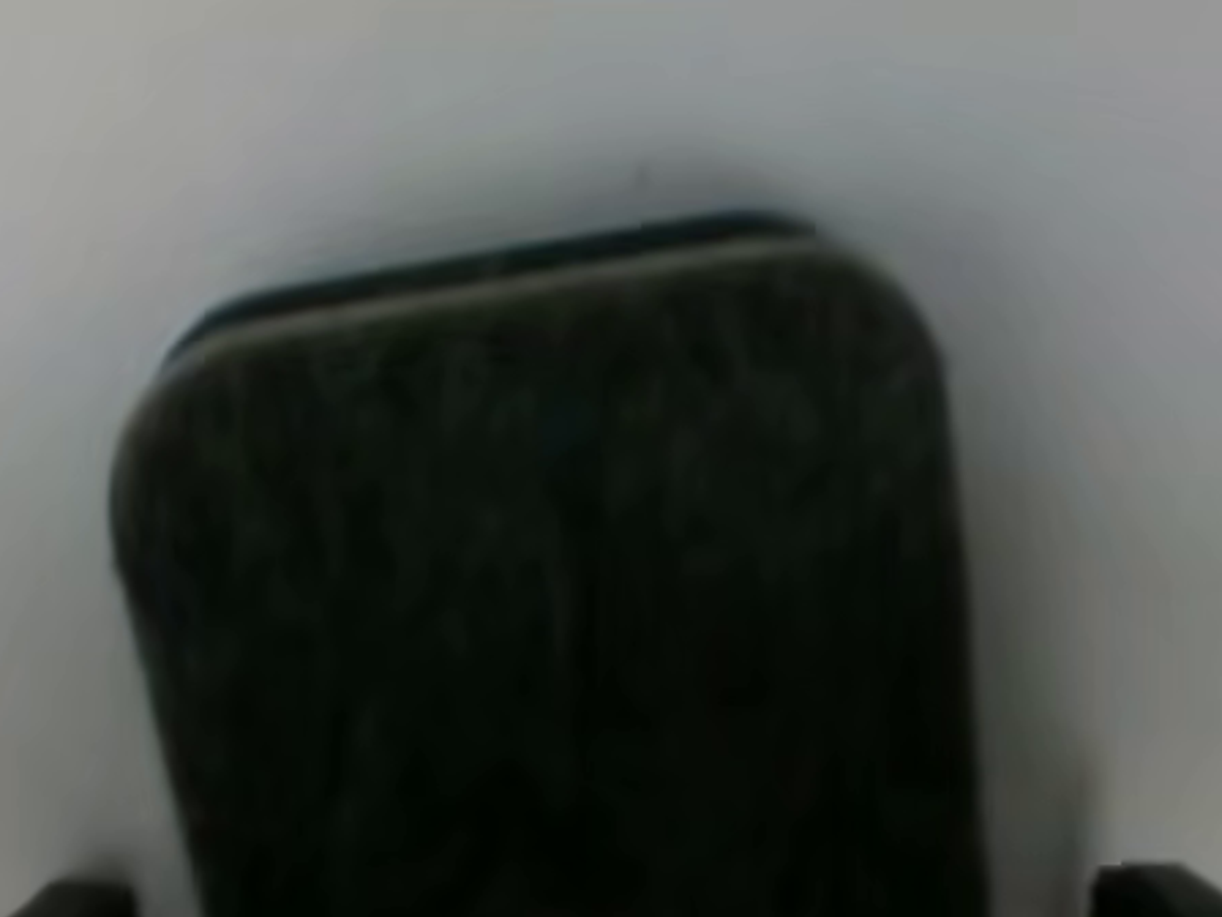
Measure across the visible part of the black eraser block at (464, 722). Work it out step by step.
Real size ~ 5.3 cm
Edge pixels: (162, 743), (973, 687)
Apparent size = sqrt((973 - 162)**2 + (743 - 687)**2) = 813 px
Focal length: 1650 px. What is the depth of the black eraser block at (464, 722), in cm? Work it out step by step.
Distance = focal length * real size / apparent size = 1650 * 5.3 / 813 = 10.8 cm
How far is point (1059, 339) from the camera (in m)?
0.117
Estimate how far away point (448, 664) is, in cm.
10.3
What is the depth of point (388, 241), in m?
0.111
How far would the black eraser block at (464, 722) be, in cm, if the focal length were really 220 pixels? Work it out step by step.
Distance = focal length * real size / apparent size = 220 * 5.3 / 813 = 1.4 cm
